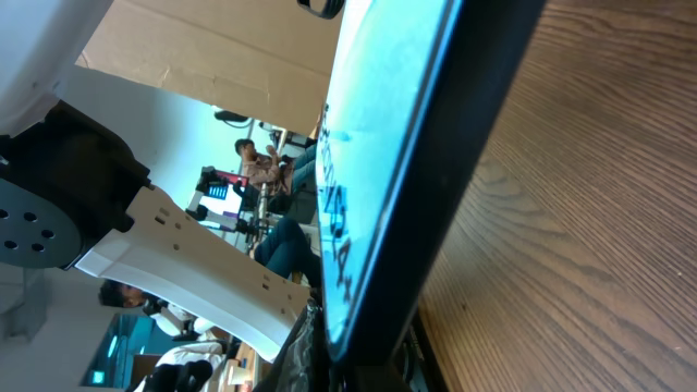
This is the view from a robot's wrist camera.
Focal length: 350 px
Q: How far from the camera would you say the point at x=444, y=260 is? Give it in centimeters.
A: Maybe 41.8 cm.
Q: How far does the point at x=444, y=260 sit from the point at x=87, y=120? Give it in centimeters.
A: It's about 37.0 cm.
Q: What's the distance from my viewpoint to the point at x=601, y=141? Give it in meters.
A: The depth is 0.272 m.
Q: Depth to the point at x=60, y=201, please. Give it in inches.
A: Close to 8.0 in.
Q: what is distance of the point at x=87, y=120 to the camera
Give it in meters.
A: Maybe 0.250 m.
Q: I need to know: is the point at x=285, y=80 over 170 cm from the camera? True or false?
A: False.
